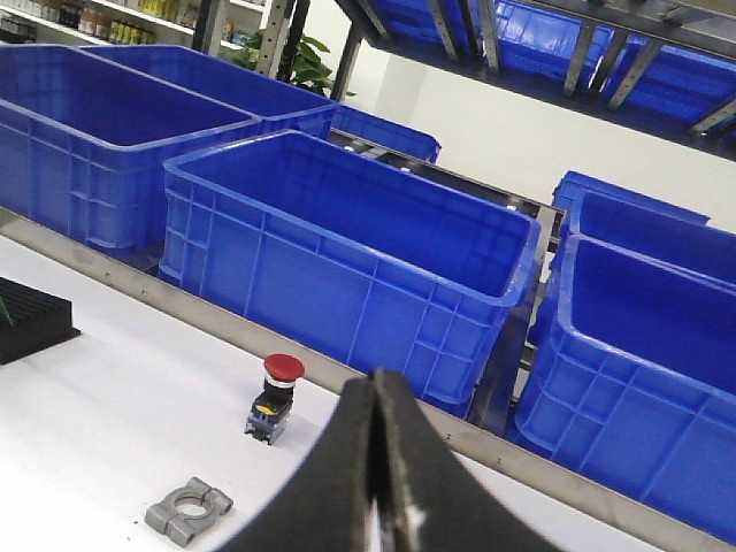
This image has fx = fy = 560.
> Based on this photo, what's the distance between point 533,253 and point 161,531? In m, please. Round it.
0.51 m.
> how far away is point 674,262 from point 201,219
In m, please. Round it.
0.87 m.
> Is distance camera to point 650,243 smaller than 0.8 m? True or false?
False.
